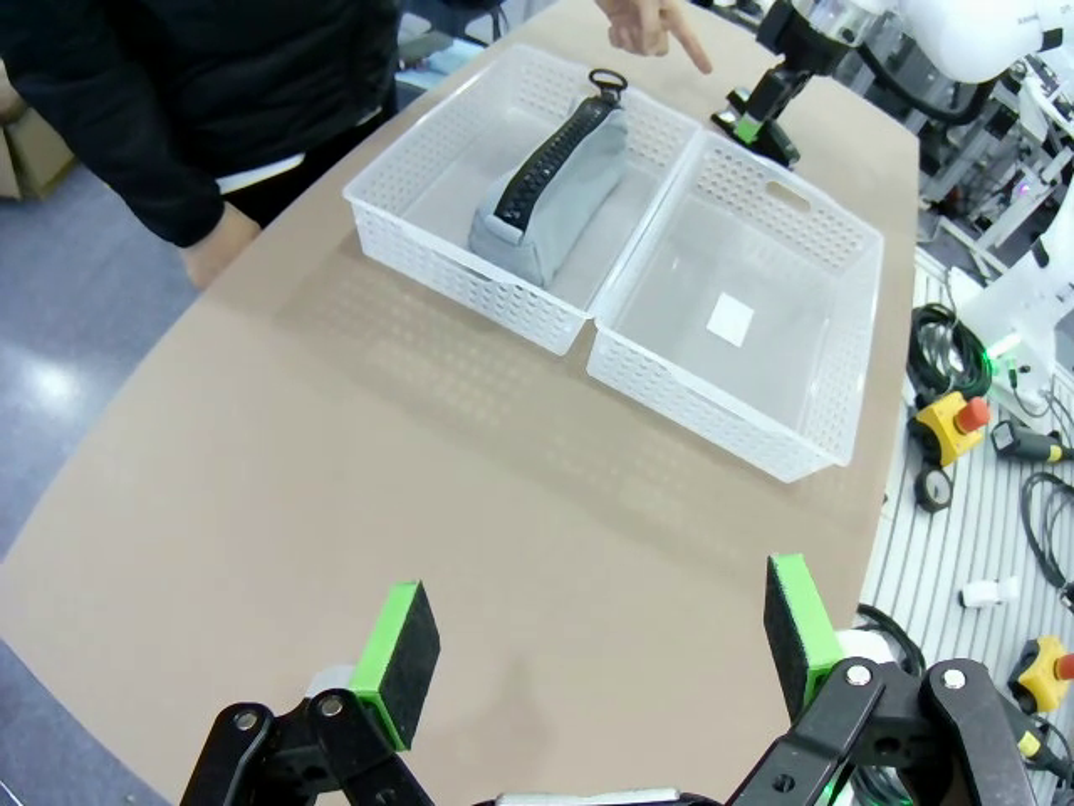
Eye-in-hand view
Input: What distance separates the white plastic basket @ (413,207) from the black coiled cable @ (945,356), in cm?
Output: 75.6
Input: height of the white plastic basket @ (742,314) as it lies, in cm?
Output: 7.3
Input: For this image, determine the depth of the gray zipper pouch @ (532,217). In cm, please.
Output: 45.0
